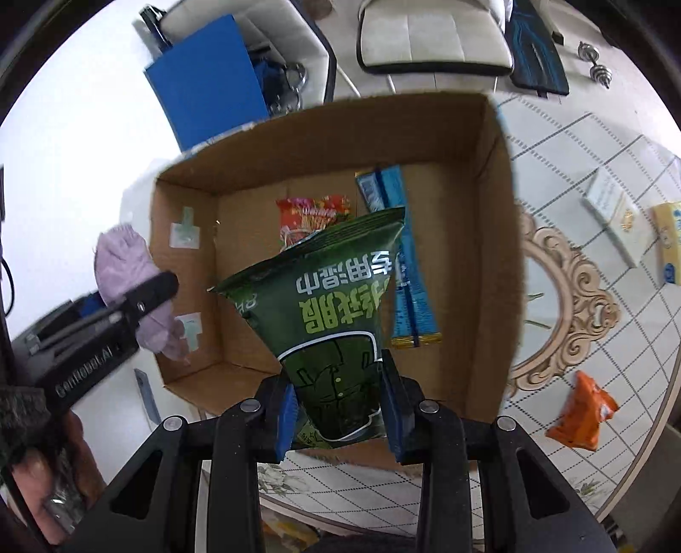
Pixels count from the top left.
The surface at (528, 352) lies at roughly 212 mm from the camera.
The camera's distance to the surface at (316, 71) comes out to 558 mm.
The range from the camera to the surface at (418, 106) is 134 mm.
The camera's distance to the surface at (128, 198) comes out to 450 mm.
Subtracting the depth of the surface at (371, 503) from that of the surface at (291, 72) gives 279 mm.
From where the picture was taken, the surface at (476, 219) is about 212 mm away.
The surface at (476, 219) and the surface at (316, 71) are 690 mm apart.
